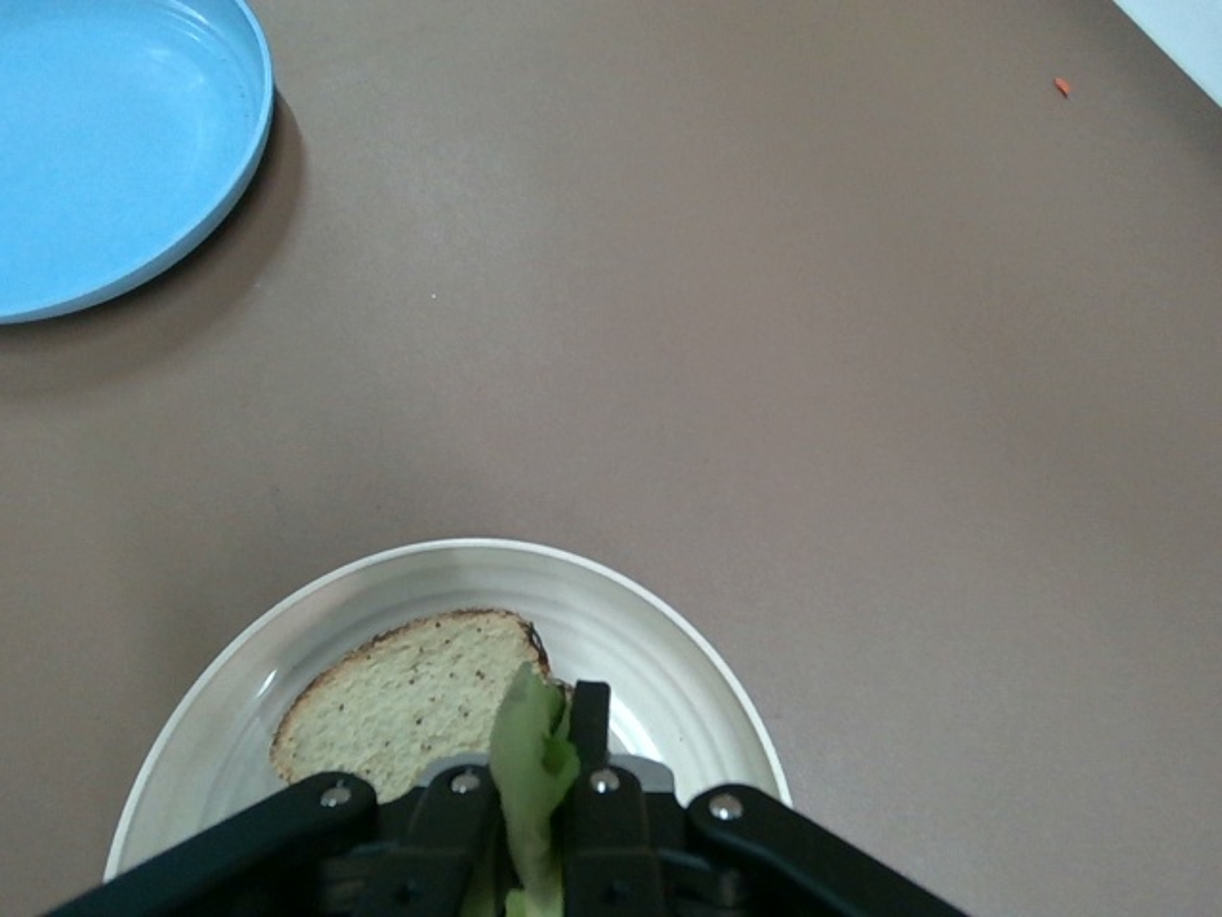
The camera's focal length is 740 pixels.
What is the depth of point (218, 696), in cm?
22.5
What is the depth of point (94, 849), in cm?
22.9
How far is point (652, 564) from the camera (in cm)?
26.8
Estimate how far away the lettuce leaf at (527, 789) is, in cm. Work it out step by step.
Real size: about 1.1 cm
Opposite edges: (497, 789), (568, 789)
Size in the image = 568 - 497 = 71 px
Depth = focal length * real size / size in the image = 740 * 1.1 / 71 = 11.5 cm
